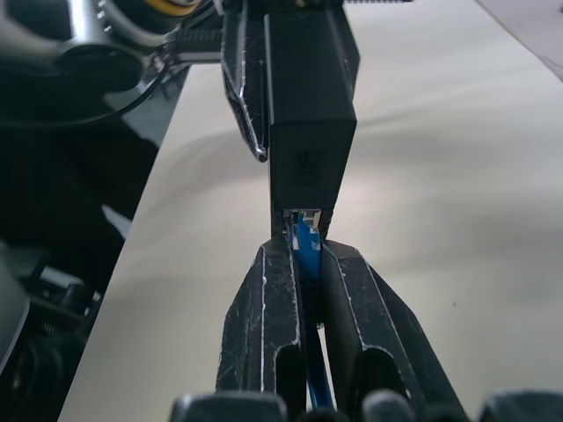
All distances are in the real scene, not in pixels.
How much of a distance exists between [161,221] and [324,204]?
0.792 ft

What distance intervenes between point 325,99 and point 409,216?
16.9 centimetres

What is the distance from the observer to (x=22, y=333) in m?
0.259

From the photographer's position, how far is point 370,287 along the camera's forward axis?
0.069m

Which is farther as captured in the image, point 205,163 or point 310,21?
point 205,163

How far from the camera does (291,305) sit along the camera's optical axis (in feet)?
0.212

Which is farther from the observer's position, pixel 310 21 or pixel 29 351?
pixel 29 351

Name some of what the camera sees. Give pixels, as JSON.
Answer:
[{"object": "blue Ethernet cable", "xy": [305, 242]}]

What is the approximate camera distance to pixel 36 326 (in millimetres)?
268

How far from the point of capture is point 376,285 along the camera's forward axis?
0.228 ft

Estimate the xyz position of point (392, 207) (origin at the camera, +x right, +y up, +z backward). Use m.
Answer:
(0.079, 0.002, -0.235)

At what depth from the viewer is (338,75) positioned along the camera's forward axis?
0.272 feet

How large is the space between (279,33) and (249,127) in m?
0.026

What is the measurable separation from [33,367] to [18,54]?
225 mm

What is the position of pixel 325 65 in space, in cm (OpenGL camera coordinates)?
(1.2, 3.6, -8.5)

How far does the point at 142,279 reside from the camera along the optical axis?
0.270 m

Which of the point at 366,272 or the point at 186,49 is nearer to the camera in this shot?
the point at 366,272

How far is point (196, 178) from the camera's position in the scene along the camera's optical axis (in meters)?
0.332
